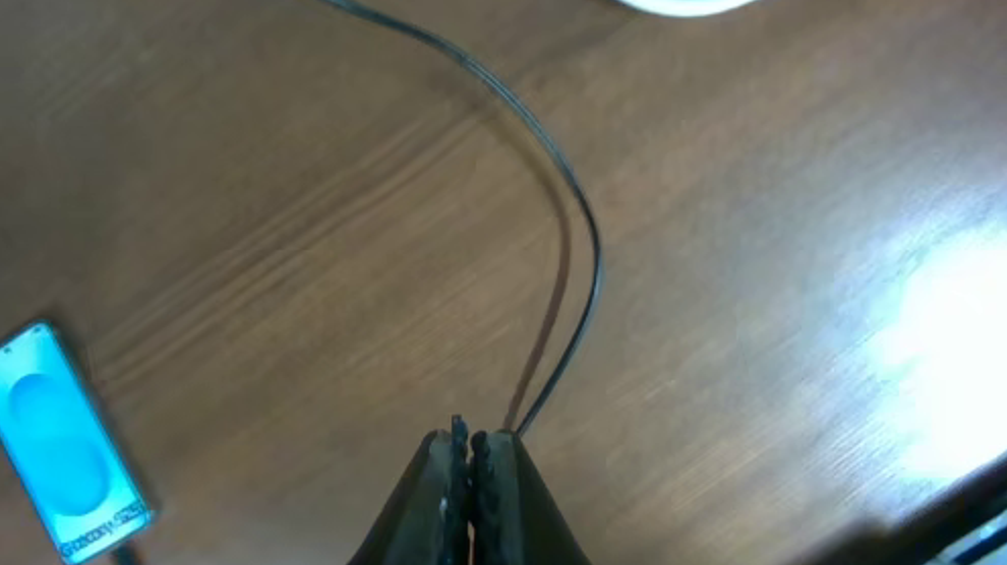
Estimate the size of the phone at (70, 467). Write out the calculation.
Actual size ≈ 14.7 cm
Edges: (4, 344), (113, 546)
Size in pixels = √((113 − 4)² + (546 − 344)²) = 230 px
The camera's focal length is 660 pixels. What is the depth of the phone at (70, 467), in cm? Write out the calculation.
Depth = focal length × actual size / size in pixels = 660 × 14.7 / 230 = 42.2 cm
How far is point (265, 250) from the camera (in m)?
0.41
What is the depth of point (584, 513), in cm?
37.4
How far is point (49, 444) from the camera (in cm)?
41.8
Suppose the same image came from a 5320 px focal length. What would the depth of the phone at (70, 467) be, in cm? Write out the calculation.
Depth = focal length × actual size / size in pixels = 5320 × 14.7 / 230 = 340.0 cm
